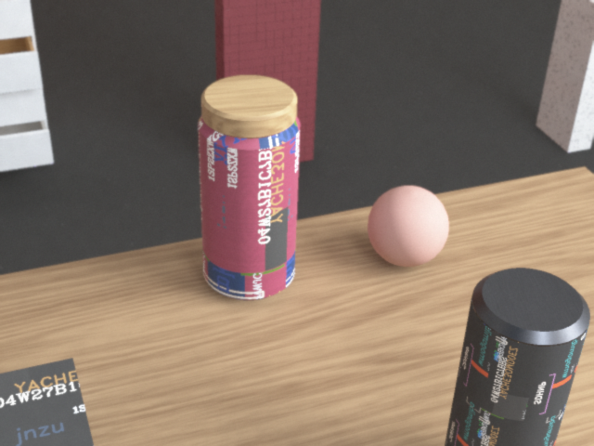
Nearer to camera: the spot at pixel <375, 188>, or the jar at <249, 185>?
the jar at <249, 185>
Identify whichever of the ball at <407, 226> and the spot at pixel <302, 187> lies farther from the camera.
the spot at pixel <302, 187>
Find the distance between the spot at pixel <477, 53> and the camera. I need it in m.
3.06 m
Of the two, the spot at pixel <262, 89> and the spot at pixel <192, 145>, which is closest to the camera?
the spot at pixel <262, 89>
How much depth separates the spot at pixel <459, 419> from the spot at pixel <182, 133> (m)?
2.12 m
